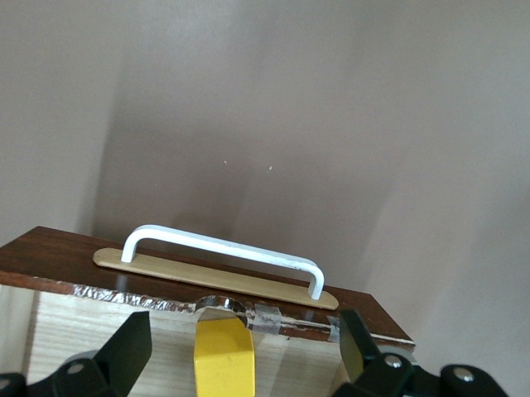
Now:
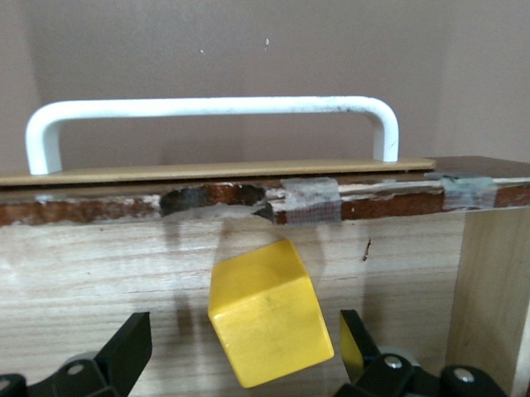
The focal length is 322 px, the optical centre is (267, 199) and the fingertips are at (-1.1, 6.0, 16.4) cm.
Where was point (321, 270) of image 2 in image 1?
[261, 339]
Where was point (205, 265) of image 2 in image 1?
[192, 320]
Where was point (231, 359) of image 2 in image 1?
[197, 385]
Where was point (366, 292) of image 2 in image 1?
[284, 358]
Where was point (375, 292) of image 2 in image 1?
[289, 360]
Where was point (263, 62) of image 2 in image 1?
[263, 180]
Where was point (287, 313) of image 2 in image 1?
[236, 368]
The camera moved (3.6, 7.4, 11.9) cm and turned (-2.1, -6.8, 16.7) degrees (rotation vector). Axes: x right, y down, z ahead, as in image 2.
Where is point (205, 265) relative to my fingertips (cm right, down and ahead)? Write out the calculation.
In image 1: (192, 320)
Lens distortion: small
Without the rotation = (192, 320) rotated by (2.1, 6.8, -16.7) degrees = (267, 316)
Parallax in x = 267 - 205 = 62 px
Pixels from centre = 267 - 267 = 0 px
Depth = (focal length × move right - pixels from centre × move ahead) / parallax = (322 × 3.6 - 0 × 11.9) / 62 = (1159.2 - 0) / 62 = 1159.2 / 62 = 18.7 cm
Right of the camera = (x - centre x) × depth / focal length = (205 - 267) × 18.7 / 322 = -3.6 cm
Down from the camera = (y - centre y) × depth / focal length = (265 - 199) × 18.7 / 322 = 3.8 cm
From the fingertips = (right, down, depth) - fingertips = (-3.6, 3.8, 18.7) - (-1.1, 6.0, 16.4) = (-2.5, -2.2, 2.3) cm
Between the fingers? no
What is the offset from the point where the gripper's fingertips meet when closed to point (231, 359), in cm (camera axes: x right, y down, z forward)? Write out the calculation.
In image 1: (197, 385)
Lens distortion: small
Without the rotation = (197, 385) rotated by (2.1, 6.8, -16.7) degrees = (289, 375)
Parallax in x = 289 - 231 = 58 px
Pixels from centre = 289 - 267 = 22 px
Depth = (focal length × move right - pixels from centre × move ahead) / parallax = (322 × 3.6 - 22 × 11.9) / 58 = (1159.2 - 261.8) / 58 = 897.4 / 58 = 15.5 cm
Right of the camera = (x - centre x) × depth / focal length = (231 - 267) × 15.5 / 322 = -1.7 cm
Down from the camera = (y - centre y) × depth / focal length = (359 - 199) × 15.5 / 322 = 7.7 cm
From the fingertips = (right, down, depth) - fingertips = (-1.7, 7.7, 15.5) - (-1.1, 6.0, 16.4) = (-0.6, 1.7, -0.9) cm
Between the fingers? maybe
